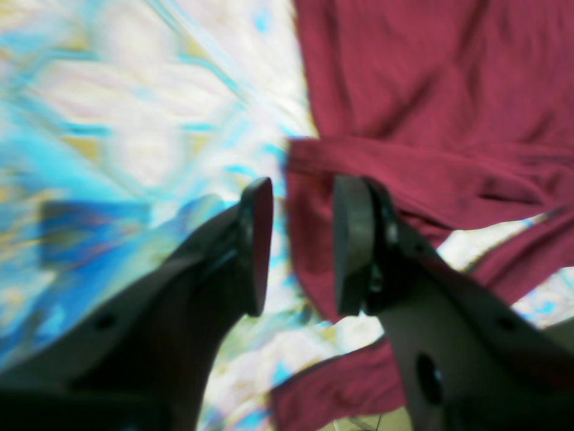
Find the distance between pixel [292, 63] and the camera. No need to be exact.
approximately 194 mm
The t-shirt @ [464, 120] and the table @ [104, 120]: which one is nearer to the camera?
the table
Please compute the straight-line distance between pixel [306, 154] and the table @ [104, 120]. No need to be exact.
approximately 107 mm
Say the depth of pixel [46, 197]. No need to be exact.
approximately 164 mm
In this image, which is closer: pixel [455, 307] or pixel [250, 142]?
pixel [455, 307]
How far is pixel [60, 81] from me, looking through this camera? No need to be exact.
approximately 160 mm
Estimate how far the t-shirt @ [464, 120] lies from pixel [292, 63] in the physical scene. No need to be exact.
approximately 146 mm
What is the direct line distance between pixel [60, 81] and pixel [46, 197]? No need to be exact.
approximately 55 mm
